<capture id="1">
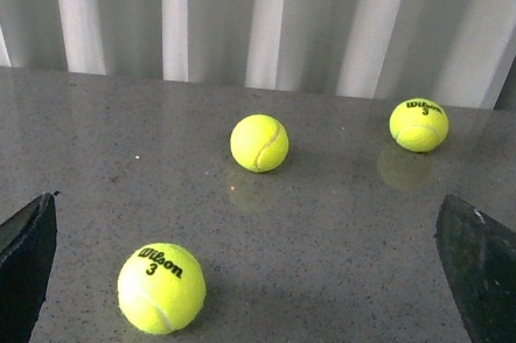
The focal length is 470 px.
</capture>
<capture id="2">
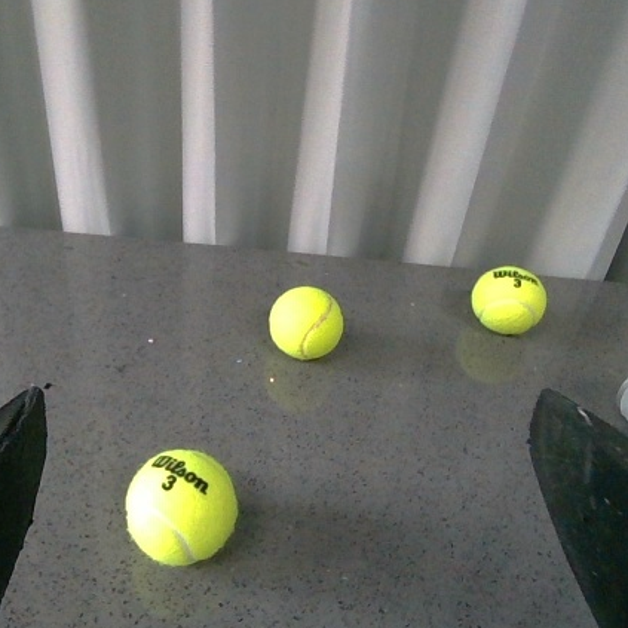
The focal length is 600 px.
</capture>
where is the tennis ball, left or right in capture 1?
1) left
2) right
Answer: 1
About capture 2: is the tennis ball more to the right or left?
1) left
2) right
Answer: 1
